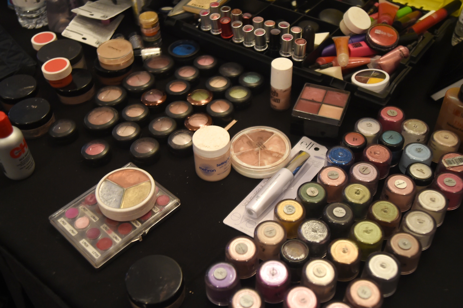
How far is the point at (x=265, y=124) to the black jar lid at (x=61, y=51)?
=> approx. 326 mm
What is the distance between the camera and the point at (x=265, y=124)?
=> approx. 869 mm
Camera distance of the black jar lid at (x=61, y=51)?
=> approx. 918 mm
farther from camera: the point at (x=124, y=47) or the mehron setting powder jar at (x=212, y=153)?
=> the point at (x=124, y=47)
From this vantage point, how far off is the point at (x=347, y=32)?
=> approx. 919 mm
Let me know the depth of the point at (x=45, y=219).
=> approx. 770 mm
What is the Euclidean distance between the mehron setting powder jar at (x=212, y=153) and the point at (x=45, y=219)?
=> approx. 225 mm
